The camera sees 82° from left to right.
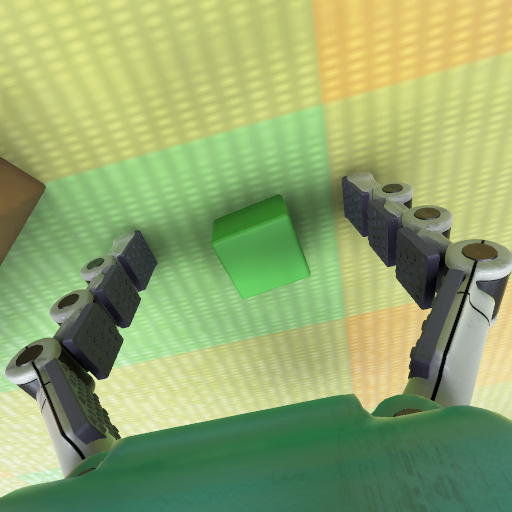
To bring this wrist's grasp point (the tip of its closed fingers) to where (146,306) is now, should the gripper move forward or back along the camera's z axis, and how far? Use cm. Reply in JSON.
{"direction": "forward", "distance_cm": 3.3}

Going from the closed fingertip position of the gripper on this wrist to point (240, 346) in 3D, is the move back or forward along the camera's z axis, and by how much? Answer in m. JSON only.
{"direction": "forward", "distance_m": 0.059}

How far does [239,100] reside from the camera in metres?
0.121

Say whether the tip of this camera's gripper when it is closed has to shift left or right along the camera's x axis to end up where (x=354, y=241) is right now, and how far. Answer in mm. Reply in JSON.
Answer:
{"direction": "right", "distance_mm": 62}

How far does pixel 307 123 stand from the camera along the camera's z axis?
0.420ft

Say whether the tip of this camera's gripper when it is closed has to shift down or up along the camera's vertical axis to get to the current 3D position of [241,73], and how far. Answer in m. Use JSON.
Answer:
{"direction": "up", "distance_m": 0.058}

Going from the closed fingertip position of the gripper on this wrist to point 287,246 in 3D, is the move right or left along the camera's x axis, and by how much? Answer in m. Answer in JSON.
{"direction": "right", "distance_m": 0.021}

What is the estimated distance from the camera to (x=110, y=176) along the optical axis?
0.444 ft

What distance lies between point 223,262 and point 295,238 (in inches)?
1.39

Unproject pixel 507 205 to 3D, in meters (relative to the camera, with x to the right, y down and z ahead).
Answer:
(0.136, -0.027, 0.158)

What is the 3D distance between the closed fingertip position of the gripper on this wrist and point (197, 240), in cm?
2.7

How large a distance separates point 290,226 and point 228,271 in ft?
0.121

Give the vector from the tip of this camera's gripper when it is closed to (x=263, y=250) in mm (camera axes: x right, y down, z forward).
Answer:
(10, 12, -14)

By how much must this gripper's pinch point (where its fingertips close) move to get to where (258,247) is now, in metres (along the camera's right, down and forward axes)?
(0.007, 0.011, -0.015)

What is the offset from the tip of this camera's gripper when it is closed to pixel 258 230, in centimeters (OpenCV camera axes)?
(0.7, 0.3, -2.0)

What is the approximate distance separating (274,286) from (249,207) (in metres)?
0.042

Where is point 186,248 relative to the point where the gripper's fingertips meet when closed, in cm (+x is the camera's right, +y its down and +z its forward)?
(-3.2, 1.1, 1.1)

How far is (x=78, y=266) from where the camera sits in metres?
0.162

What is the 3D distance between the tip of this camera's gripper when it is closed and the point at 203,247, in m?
0.027

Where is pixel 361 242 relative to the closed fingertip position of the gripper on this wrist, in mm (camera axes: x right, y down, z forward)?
(66, 7, 16)
